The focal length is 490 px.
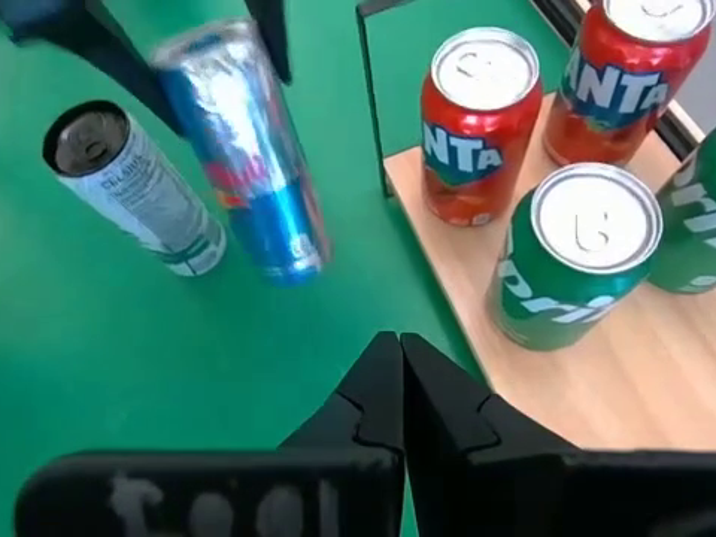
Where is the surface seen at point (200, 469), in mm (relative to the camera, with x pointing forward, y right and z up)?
(34, -11, -14)

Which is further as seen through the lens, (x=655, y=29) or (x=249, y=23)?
(x=655, y=29)

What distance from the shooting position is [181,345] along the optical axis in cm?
39.0

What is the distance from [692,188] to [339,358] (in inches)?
9.77

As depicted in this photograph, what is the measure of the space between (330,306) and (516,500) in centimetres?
34.4

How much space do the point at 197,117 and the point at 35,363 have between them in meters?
0.318

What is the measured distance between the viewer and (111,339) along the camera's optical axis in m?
0.399

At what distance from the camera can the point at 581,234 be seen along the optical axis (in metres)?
0.209

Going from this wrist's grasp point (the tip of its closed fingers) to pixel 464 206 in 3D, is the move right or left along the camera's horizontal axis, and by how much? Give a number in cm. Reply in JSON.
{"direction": "right", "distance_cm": 6.1}

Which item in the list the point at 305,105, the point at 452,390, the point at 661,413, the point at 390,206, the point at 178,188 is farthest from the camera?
the point at 305,105

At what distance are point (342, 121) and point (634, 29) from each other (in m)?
0.266

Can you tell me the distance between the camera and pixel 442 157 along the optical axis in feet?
0.927

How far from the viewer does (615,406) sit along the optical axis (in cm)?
29.3

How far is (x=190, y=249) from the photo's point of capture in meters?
0.370

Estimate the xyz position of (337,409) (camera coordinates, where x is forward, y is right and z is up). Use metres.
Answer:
(0.069, -0.003, -0.020)

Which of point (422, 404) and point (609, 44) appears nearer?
point (422, 404)

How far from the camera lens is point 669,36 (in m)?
0.247

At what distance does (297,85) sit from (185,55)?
1.020 ft

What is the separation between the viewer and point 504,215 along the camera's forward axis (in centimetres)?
35.1

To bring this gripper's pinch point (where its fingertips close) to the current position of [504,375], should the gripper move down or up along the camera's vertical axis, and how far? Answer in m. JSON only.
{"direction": "down", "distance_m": 0.049}

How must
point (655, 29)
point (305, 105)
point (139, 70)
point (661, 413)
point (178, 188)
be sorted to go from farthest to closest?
1. point (305, 105)
2. point (178, 188)
3. point (661, 413)
4. point (655, 29)
5. point (139, 70)

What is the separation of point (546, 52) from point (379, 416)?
49.2cm

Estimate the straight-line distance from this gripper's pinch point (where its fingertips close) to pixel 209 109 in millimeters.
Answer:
141

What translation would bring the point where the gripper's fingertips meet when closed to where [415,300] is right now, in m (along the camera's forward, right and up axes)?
(0.273, 0.036, -0.006)

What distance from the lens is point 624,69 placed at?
26.0 centimetres

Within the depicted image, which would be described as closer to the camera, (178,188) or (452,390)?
(452,390)

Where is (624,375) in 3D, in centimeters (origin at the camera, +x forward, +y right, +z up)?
(29.9, 16.5, -6.6)
